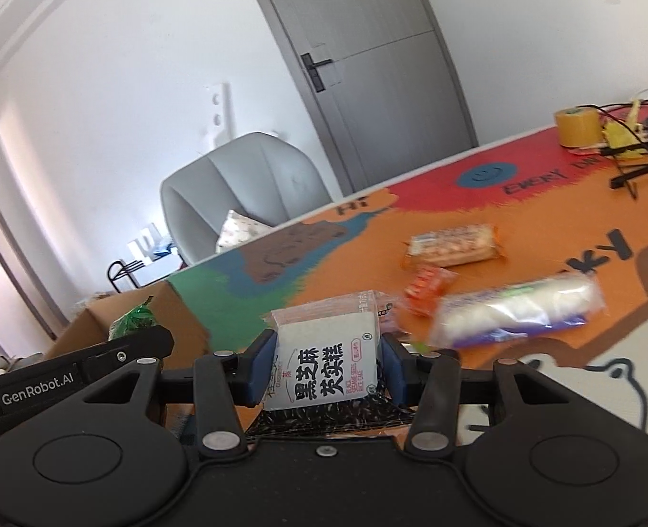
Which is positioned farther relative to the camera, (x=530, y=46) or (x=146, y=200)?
(x=146, y=200)

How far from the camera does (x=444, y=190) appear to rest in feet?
1.593

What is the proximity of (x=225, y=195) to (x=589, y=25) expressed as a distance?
3.810 feet

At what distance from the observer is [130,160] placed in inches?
75.90

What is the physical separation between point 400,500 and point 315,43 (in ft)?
6.625

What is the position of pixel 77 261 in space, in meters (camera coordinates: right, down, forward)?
(-1.896, 0.000, 2.263)

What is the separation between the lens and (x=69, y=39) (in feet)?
4.911

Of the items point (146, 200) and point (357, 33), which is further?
point (146, 200)

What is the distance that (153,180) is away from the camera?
1.995 m

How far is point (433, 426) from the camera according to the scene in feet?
0.203

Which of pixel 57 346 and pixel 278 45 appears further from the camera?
pixel 278 45

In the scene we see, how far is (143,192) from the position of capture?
2027 mm

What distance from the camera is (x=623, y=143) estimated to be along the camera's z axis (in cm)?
33.5

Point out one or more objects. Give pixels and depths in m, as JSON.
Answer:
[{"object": "orange packet", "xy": [429, 284], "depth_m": 0.290}, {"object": "wafer pack", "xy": [455, 244], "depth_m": 0.318}, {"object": "long white roll", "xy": [519, 315], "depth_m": 0.213}, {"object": "box", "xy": [93, 325], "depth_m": 0.365}, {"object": "white sesame rice cake packet", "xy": [325, 358], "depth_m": 0.124}]

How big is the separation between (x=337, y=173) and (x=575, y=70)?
142.8 cm

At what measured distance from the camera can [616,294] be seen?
20.5cm

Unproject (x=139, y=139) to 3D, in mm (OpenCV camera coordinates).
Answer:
(-1127, -743, 1867)

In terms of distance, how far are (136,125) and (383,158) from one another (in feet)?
4.952
